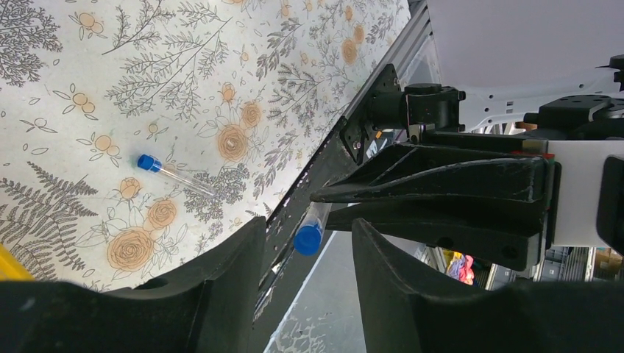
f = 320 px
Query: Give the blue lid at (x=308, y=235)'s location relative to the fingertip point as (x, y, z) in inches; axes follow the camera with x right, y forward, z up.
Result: (0.0, 0.2, -0.3)
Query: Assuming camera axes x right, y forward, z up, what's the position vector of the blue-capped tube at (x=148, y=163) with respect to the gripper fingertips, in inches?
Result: (-5.7, 5.1, 1.3)
